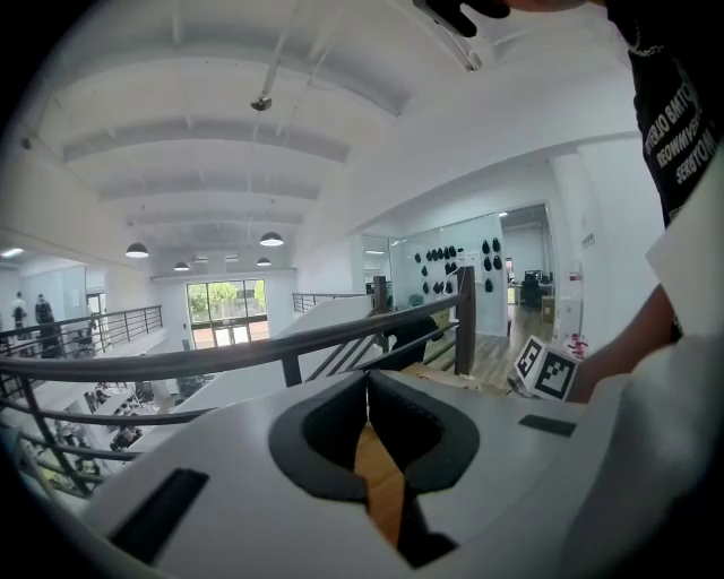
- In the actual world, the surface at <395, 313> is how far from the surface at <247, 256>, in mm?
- Approximately 6016 millimeters.
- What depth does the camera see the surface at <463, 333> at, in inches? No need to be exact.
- Roughly 57 inches from the viewpoint.
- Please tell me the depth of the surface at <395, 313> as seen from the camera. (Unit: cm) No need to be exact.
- Maybe 90 centimeters.
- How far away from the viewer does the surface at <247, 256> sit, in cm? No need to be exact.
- The surface at <247, 256> sits about 509 centimeters away.
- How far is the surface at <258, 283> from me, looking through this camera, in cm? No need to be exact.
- That's 583 centimeters.
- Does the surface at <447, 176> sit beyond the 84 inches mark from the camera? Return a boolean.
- False
